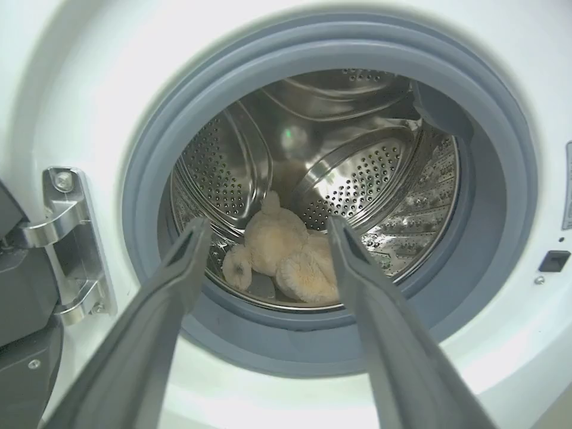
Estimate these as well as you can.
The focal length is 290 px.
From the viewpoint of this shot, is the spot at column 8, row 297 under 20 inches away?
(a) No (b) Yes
b
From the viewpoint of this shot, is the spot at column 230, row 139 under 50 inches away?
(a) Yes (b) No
a
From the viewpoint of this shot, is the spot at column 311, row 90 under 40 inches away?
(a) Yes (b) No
a
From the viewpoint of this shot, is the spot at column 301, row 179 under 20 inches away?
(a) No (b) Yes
a
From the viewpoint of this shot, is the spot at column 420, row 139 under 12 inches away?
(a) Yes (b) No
b
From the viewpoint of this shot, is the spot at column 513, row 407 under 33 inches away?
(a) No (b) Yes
b
